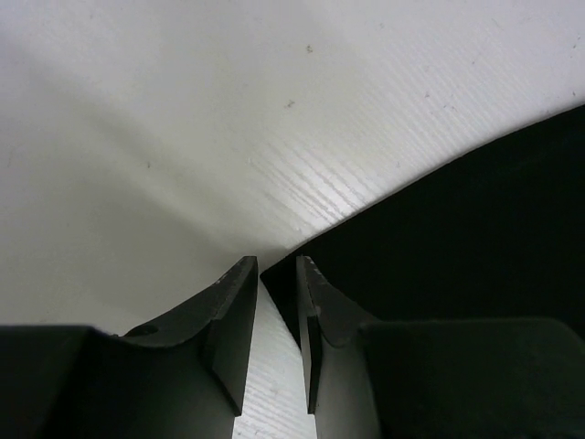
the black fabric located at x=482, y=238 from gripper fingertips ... 11.0 centimetres
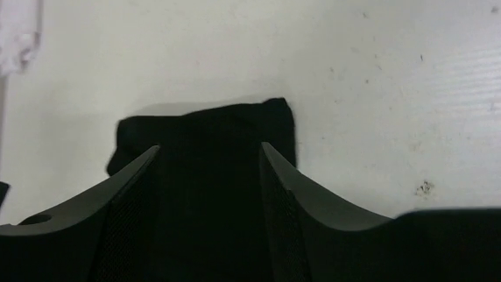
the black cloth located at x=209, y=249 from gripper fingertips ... 18.6 centimetres
